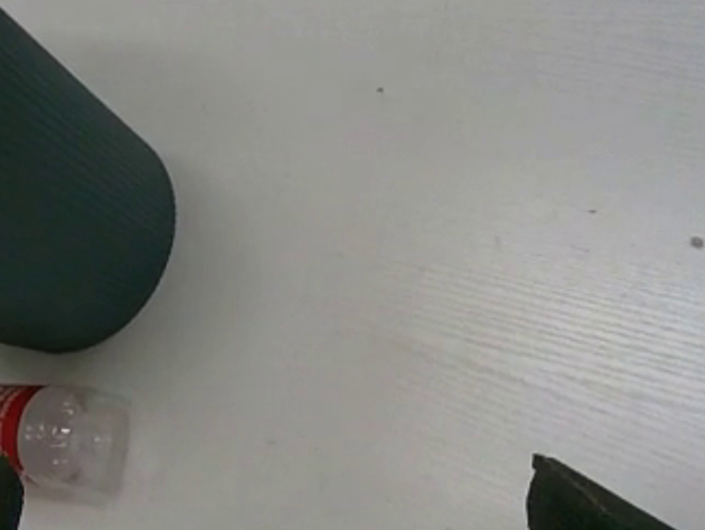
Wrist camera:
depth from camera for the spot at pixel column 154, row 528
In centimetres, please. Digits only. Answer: 50.8
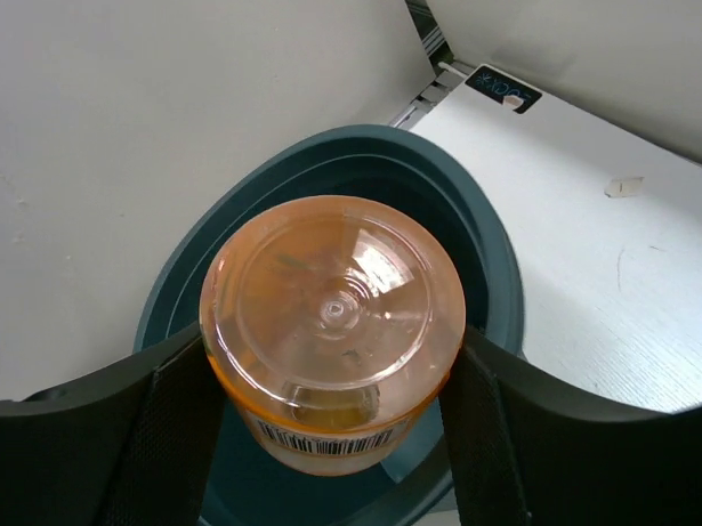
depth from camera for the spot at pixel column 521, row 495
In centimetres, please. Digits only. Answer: 6.9
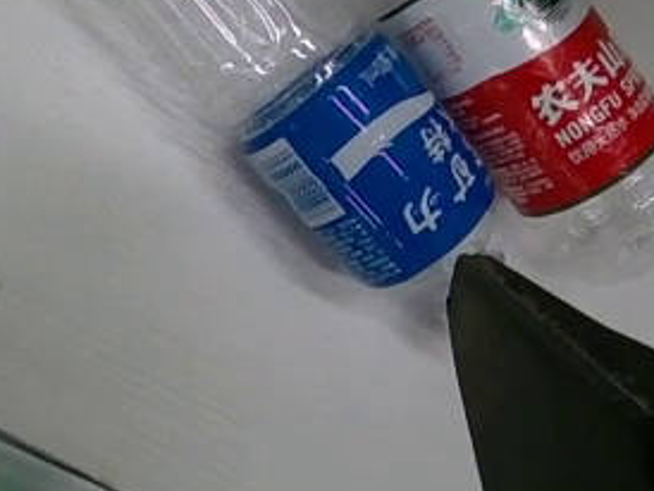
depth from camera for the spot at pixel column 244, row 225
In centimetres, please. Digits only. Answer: 35.6
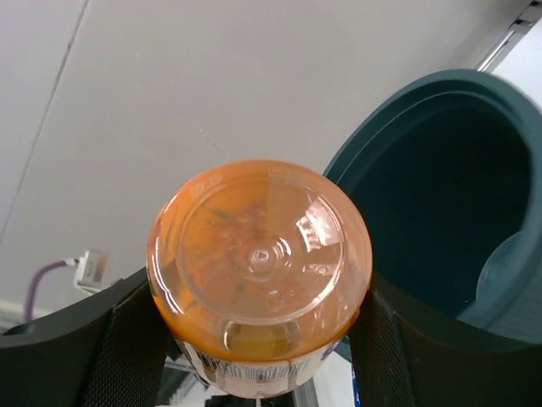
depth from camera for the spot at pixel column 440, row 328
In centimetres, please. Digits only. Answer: 7.4
